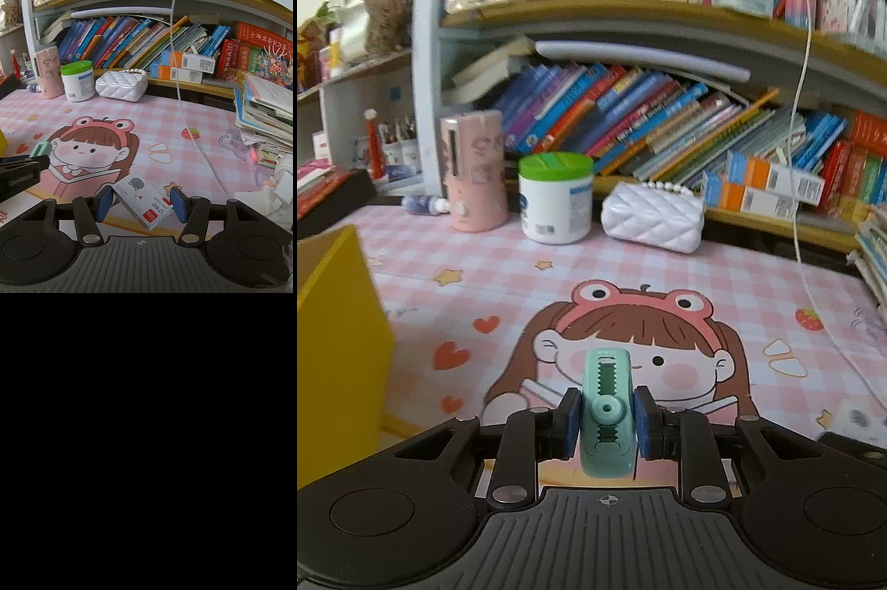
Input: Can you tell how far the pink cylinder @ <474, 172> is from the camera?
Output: That's 15.6 inches.
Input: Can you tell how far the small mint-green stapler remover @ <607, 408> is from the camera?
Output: That's 5.5 inches.
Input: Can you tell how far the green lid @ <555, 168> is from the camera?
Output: That's 14.5 inches.
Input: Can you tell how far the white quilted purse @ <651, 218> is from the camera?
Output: That's 15.0 inches.
